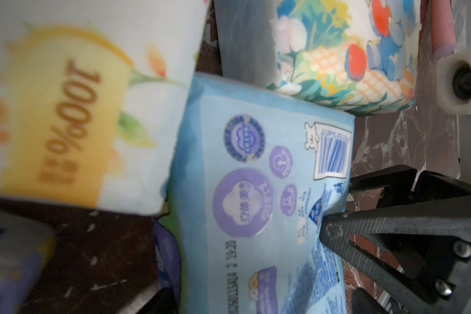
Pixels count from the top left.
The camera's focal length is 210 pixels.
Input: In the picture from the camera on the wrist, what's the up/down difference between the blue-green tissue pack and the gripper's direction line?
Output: 2.3 inches up
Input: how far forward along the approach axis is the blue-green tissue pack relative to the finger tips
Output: Around 0.3 inches
